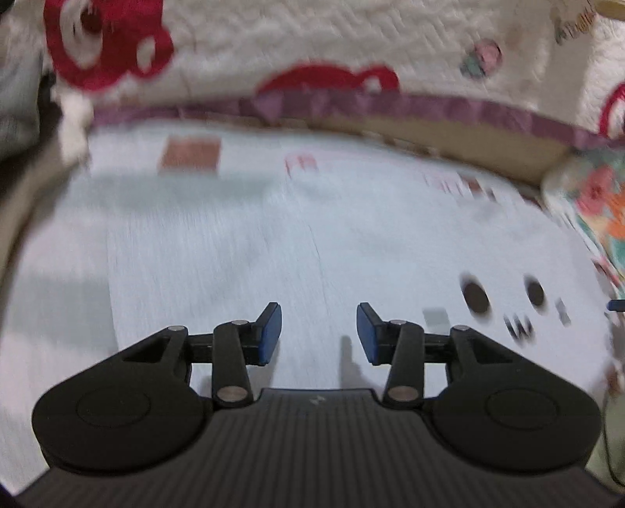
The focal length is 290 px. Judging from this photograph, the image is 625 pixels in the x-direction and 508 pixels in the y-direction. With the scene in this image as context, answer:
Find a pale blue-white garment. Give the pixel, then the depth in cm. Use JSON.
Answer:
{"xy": [242, 242], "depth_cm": 24.2}

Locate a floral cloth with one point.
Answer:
(598, 203)

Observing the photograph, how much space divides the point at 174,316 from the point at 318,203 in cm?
17.2

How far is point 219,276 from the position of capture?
0.22 metres

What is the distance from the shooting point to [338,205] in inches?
11.55

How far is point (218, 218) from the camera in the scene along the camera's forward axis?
0.25m

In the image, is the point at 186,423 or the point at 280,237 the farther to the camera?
the point at 280,237

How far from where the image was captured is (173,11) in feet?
0.74

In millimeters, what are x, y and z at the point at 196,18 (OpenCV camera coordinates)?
(-138, -260, 243)

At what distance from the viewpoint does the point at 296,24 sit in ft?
0.90

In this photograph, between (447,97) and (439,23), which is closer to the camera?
(439,23)

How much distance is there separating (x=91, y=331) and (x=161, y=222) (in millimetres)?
113

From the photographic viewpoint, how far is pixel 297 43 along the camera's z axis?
295 millimetres

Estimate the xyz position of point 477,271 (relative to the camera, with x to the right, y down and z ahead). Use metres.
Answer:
(0.179, 0.032, 0.288)

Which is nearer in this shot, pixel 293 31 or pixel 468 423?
pixel 468 423

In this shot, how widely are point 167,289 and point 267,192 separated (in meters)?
0.14

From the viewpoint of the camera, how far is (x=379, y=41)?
0.30 meters

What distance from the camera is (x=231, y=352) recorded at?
0.269 ft

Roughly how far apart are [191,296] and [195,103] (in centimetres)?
27.0
